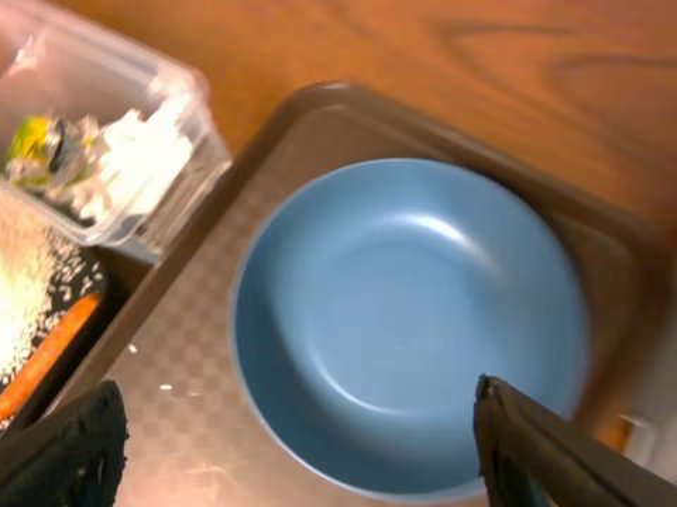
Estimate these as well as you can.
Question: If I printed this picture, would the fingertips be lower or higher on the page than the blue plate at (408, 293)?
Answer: In the picture, the fingertips appear lower than the blue plate at (408, 293).

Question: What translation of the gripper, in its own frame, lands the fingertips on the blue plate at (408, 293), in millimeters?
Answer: The gripper should go 81 mm right, 87 mm down and 205 mm forward.

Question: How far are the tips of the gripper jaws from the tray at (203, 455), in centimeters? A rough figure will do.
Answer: Close to 25 cm.

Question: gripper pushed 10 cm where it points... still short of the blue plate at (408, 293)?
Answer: yes

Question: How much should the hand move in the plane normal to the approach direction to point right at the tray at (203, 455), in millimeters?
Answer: The sideways and vertical offset from the gripper's axis to the tray at (203, 455) is 60 mm left and 188 mm down.

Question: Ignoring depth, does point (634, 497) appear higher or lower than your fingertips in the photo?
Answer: In the photo, point (634, 497) appears lower than the fingertips.

